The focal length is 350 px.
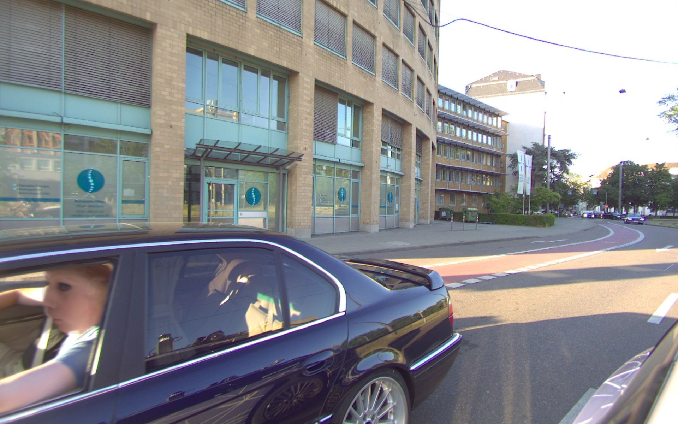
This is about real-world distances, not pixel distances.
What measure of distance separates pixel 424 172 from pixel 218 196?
1837cm

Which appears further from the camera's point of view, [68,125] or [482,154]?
[482,154]

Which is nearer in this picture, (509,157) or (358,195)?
(358,195)

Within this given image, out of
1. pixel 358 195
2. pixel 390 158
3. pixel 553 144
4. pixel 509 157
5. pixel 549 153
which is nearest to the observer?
pixel 358 195

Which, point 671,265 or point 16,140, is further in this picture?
point 16,140

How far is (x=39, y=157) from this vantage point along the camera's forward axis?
9.91 meters

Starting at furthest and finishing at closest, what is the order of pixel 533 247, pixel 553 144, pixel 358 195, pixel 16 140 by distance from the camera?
pixel 553 144
pixel 358 195
pixel 533 247
pixel 16 140

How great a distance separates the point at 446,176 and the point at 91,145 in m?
42.0

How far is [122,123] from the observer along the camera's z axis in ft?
36.4

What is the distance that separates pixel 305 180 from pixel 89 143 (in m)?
7.94

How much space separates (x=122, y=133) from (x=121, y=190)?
1.75 metres

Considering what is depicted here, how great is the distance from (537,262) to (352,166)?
33.9 ft

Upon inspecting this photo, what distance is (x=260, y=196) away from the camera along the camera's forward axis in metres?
14.4

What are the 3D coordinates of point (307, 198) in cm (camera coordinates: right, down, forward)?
(-117, -38, 1516)

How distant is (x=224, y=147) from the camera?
11932mm

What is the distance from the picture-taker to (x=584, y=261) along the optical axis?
1096 cm

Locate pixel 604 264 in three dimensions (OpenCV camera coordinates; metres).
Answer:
(8.07, 1.62, 10.50)

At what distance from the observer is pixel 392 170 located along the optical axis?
71.6 feet

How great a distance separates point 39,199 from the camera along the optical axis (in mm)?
9914

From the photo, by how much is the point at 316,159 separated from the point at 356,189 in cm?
367

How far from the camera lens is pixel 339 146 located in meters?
17.8

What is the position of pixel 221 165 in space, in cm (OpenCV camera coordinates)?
(-420, -153, 1309)

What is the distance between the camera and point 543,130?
188 ft
